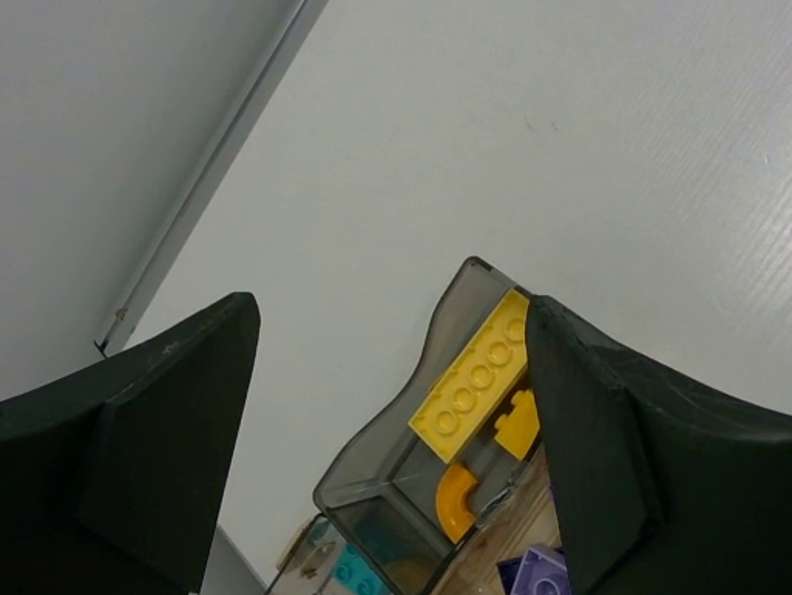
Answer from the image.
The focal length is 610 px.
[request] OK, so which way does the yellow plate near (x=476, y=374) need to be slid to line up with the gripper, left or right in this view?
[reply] left
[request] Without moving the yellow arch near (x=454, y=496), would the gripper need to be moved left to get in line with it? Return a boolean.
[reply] False
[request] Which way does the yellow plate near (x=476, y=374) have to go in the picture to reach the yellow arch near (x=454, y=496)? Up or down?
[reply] down
